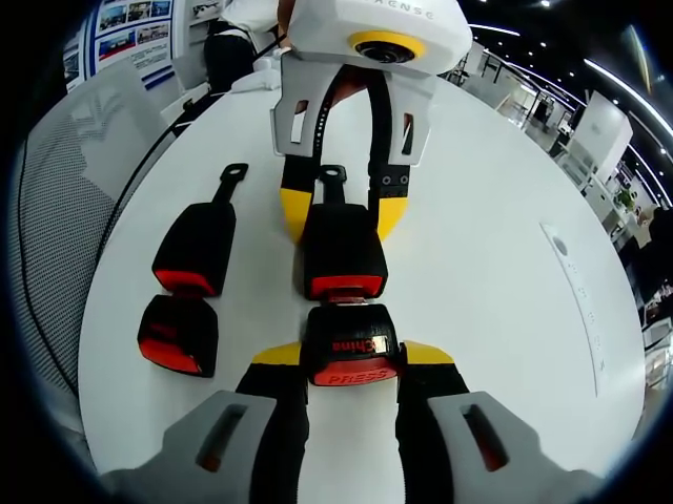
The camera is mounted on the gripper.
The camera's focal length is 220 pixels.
When the surface at (491, 183) and the surface at (246, 222) are compared by distance to the camera, the closer is the surface at (246, 222).
Measured from the camera, the surface at (370, 137) is 28.9 cm away.
The Euclidean distance from the surface at (491, 183) to the surface at (432, 174) measures 11.6 cm.
The depth of the surface at (453, 152) exceeds that of the surface at (432, 174) by 4.9 cm.
The distance from the camera to the surface at (467, 184) is 25.8 cm.
The direct distance between the surface at (453, 152) and the surface at (337, 348) works out to 33.8 cm.
The camera sees the surface at (337, 348) at a depth of 11.0 cm.
